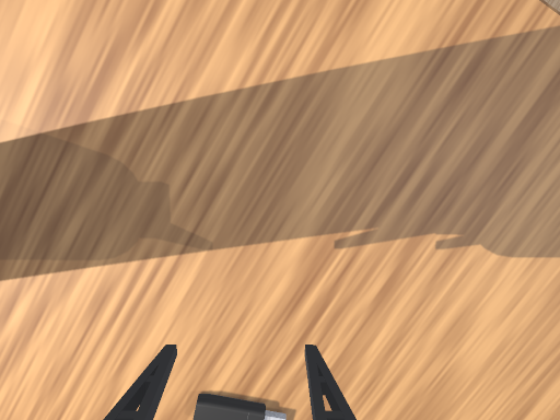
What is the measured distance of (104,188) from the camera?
0.202 m

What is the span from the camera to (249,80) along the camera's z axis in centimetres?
19.0

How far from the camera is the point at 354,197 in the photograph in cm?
20.5

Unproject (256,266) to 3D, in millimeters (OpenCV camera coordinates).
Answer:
(-12, 28, 214)

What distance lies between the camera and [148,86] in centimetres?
19.0

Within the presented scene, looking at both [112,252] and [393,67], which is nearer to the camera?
[393,67]

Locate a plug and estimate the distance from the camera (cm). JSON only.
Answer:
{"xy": [232, 409], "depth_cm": 22.5}

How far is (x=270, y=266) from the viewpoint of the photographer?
0.214 m

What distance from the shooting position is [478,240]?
21.2cm

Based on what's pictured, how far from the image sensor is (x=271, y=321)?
0.222 meters

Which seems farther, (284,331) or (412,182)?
(284,331)

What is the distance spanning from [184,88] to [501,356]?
21.4cm

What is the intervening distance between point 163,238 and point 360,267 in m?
0.099

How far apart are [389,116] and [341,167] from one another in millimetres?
32

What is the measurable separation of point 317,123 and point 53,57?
120 millimetres

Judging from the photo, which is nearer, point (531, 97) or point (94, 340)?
point (531, 97)

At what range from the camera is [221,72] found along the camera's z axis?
0.620 feet

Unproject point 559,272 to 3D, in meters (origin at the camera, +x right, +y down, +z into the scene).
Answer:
(0.143, 0.032, 0.217)
